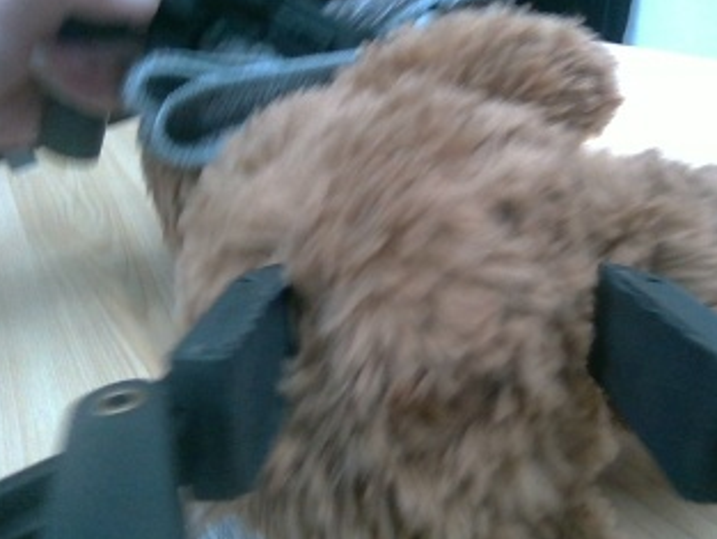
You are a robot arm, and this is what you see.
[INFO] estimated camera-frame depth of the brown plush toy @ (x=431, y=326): 0.080 m
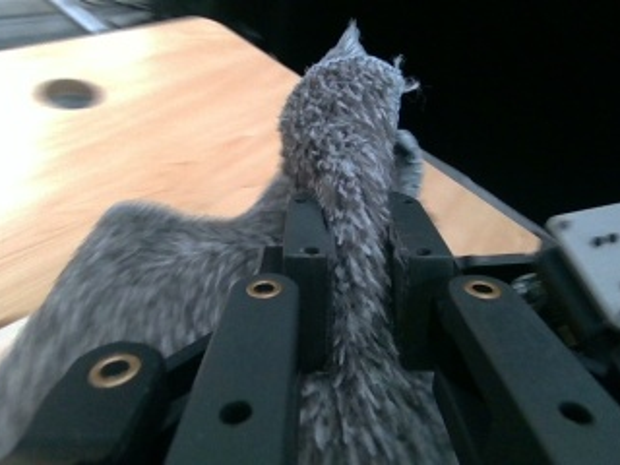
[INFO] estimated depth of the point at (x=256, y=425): 0.049 m
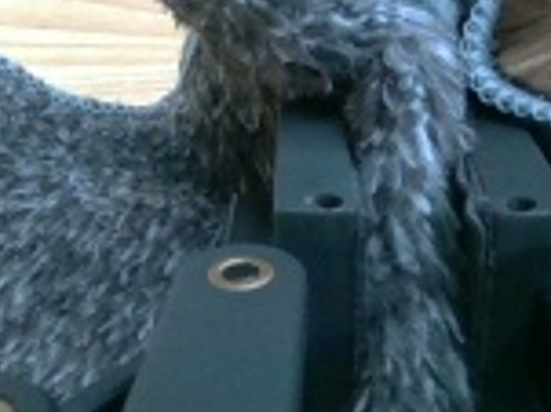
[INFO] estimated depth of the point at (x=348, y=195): 0.086 m
